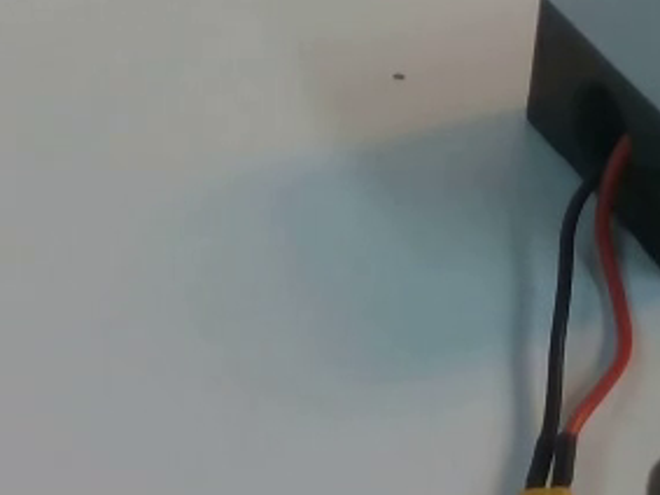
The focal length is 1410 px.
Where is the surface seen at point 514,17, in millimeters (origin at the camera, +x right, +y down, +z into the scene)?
(50, -62, 390)

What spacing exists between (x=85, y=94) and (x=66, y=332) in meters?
0.089

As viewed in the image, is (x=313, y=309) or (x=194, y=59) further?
(x=194, y=59)

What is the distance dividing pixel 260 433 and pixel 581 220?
0.317 feet

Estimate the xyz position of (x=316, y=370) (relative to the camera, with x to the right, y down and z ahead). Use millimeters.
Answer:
(-3, 26, 294)

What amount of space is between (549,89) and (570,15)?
0.023m

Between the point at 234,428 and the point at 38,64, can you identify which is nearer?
the point at 234,428

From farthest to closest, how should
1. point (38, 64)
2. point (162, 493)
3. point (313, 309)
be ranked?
point (38, 64) → point (313, 309) → point (162, 493)

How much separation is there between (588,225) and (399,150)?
0.050 metres

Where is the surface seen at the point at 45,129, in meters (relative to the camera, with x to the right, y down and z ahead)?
(-0.073, -0.030, 0.357)

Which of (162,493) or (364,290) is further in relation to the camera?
(364,290)

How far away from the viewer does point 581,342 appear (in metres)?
0.300

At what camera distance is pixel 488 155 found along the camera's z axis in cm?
34.6

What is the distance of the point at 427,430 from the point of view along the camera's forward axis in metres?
0.281

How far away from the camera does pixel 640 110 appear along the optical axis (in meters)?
0.308

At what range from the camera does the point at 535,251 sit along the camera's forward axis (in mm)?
320

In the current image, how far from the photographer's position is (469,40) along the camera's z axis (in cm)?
38.2

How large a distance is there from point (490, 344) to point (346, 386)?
0.107 ft

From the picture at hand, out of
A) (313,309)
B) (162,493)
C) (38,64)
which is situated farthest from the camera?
(38,64)

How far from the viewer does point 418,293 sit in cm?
31.1

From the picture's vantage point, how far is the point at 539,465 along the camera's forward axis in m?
0.273

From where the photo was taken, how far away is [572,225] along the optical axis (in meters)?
0.322

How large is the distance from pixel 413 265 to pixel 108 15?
0.132 metres
